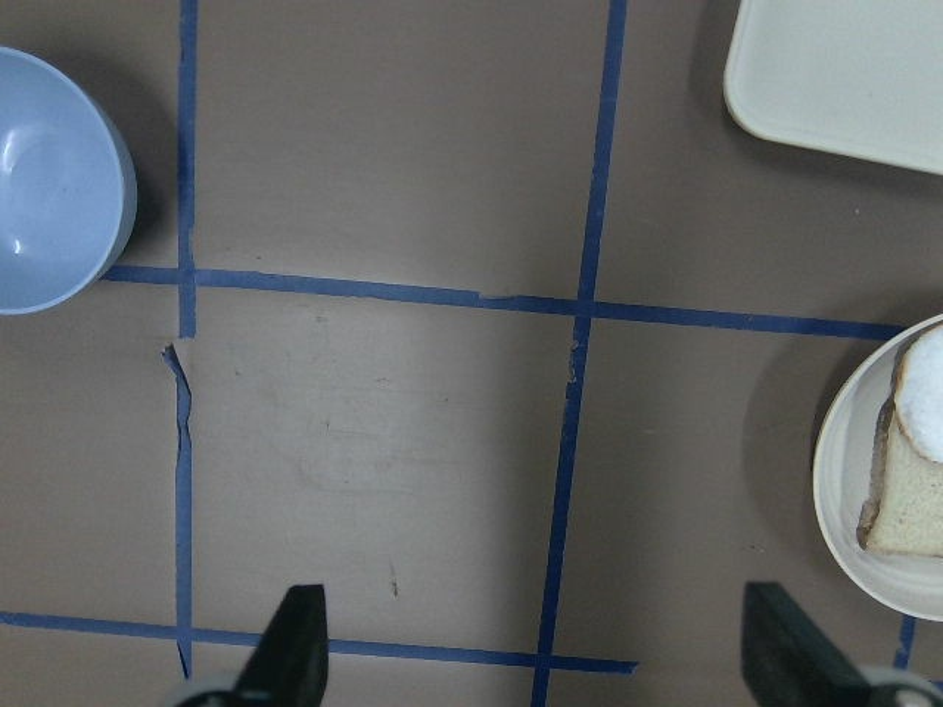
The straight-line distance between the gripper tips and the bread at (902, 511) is 36.0 cm.
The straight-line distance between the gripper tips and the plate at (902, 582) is 38.4 cm.
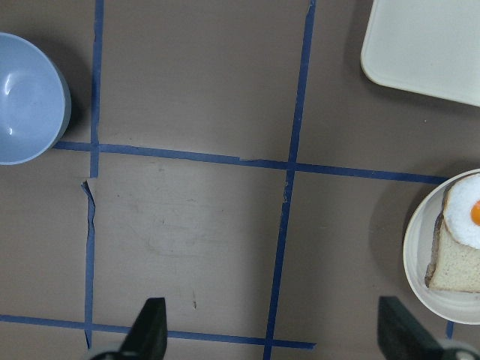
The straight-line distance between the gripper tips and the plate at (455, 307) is 40.1 cm.
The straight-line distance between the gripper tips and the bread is 37.1 cm.
